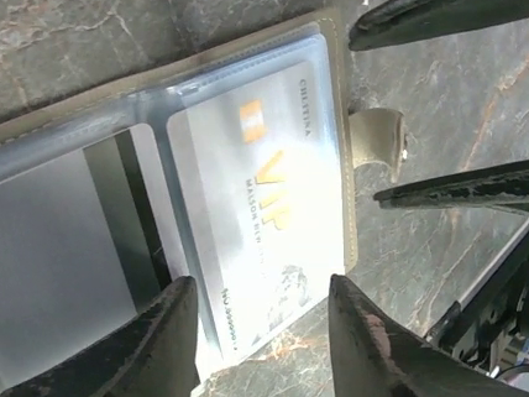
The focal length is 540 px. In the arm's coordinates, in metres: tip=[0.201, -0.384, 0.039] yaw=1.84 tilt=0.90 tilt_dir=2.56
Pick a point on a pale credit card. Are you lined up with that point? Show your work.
Pale credit card: at (253, 141)
Spot straight below the gripper: (222, 269)
Error right in the picture: about 0.011 m
Error up in the picture: about 0.037 m
Picture right, in the arm's axes = (cos(yaw), sin(yaw)) = (cos(1.84), sin(1.84)) = (-0.266, 0.964)
Picture up, in the arm's axes = (-sin(yaw), cos(yaw)) = (-0.964, -0.266)
Move = error right * picture right + error up * picture up = 0.011 * (-0.266, 0.964) + 0.037 * (-0.964, -0.266) = (-0.039, 0.001) m
Goal = tip + move = (0.201, -0.384) + (-0.039, 0.001) = (0.162, -0.383) m
Length of the move = sqrt((-0.039)^2 + 0.001^2) = 0.039 m
Lined up (within 0.02 m)? 0.039 >= 0.02, so no
